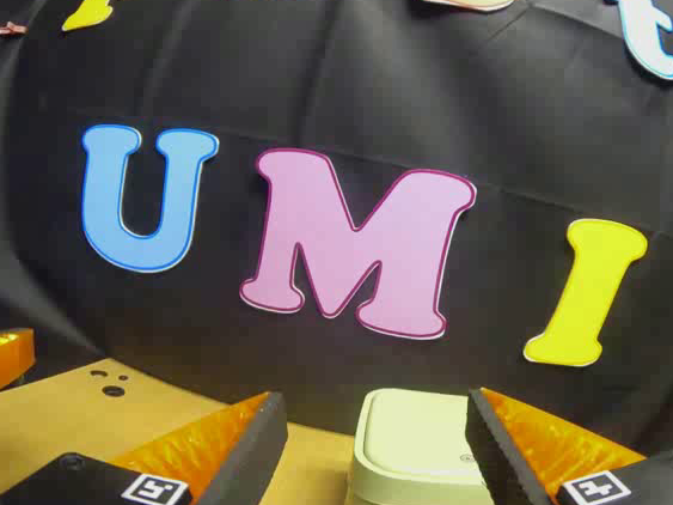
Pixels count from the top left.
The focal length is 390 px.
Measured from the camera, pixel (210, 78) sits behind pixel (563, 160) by 87 mm.
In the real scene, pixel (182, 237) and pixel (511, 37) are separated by 703 mm, point to point.
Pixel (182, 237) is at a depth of 674 mm.
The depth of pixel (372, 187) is 596 mm.
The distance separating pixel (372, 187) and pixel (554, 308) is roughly 383 mm.
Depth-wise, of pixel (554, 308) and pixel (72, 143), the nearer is pixel (554, 308).
